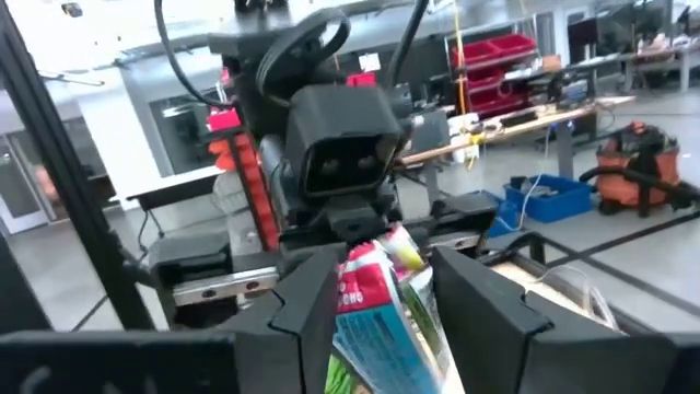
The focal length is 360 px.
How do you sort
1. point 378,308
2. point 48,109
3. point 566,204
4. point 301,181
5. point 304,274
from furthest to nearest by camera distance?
point 566,204
point 48,109
point 301,181
point 378,308
point 304,274

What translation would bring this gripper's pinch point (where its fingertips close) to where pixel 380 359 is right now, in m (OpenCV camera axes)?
(-0.002, 0.031, 0.001)

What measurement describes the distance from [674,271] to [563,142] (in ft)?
4.61

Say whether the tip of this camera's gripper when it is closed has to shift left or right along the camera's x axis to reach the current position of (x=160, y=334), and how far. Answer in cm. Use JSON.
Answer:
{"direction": "left", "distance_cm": 2.9}

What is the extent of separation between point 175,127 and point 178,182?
0.77 meters

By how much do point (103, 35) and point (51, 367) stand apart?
17.717ft

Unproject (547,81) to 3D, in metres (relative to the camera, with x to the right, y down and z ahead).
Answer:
(1.941, -1.173, 3.470)

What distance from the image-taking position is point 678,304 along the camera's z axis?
161.4cm

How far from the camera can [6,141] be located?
3968mm

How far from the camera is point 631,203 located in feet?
8.14

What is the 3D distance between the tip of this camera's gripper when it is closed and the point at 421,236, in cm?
10.4

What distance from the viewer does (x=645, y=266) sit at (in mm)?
1922

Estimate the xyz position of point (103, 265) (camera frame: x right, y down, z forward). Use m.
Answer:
(-0.406, 0.107, 0.571)

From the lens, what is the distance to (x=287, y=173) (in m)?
0.20

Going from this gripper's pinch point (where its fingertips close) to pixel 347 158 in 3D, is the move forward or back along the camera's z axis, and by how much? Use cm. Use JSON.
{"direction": "forward", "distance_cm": 6.3}

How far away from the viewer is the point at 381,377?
0.11 metres

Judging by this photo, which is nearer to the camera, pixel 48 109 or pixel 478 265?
pixel 478 265

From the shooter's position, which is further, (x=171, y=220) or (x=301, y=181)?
(x=171, y=220)

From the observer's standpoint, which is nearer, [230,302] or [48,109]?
[230,302]

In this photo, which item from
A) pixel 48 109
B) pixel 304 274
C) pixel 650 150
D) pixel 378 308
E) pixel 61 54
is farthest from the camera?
pixel 61 54

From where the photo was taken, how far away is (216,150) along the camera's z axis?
2.58 m

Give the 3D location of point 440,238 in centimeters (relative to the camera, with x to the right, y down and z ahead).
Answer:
(5.4, 2.3, 21.3)

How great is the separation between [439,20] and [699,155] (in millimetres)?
3277

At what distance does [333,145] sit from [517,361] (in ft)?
0.40

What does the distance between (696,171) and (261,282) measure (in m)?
3.53

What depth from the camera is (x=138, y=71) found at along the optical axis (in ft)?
14.75

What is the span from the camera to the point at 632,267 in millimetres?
1940
